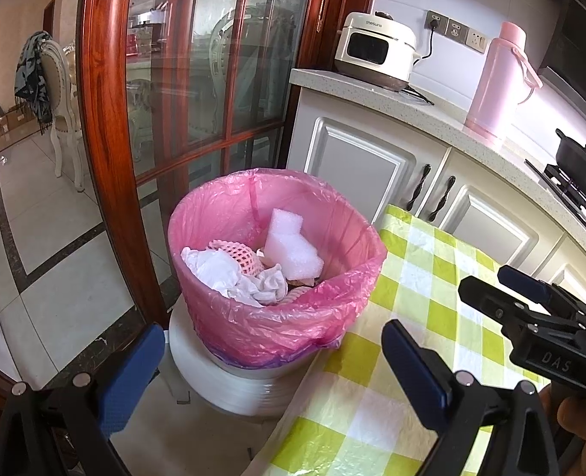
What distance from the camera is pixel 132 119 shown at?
1.283ft

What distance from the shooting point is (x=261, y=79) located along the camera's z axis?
67.9 cm

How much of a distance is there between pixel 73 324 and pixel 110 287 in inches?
9.14

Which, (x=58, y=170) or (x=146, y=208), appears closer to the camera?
(x=146, y=208)

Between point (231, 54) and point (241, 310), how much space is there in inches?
23.68

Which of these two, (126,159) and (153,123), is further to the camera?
(153,123)

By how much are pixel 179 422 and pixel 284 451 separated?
656 millimetres

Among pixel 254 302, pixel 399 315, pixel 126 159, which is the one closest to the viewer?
pixel 254 302

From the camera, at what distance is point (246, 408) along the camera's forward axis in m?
0.318

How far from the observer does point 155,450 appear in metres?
0.512

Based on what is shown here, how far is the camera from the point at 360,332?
0.291m

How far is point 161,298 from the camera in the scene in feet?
2.295

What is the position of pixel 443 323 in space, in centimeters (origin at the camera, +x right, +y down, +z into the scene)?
(21.8, 11.8, 31.8)

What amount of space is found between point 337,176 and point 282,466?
2.043 ft

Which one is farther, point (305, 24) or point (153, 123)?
point (305, 24)

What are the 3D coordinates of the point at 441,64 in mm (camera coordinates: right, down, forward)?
(606, -695, 758)

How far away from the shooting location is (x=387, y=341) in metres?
0.102

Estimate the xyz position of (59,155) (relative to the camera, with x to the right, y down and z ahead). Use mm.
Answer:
(-1648, -622, 1258)

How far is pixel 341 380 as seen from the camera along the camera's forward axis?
0.797ft

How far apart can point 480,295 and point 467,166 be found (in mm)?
475

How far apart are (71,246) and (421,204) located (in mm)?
1451

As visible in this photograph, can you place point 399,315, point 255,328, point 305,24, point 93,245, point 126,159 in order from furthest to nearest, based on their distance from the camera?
point 93,245 > point 305,24 > point 126,159 > point 399,315 > point 255,328

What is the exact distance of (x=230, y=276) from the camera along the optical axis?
28.8 centimetres
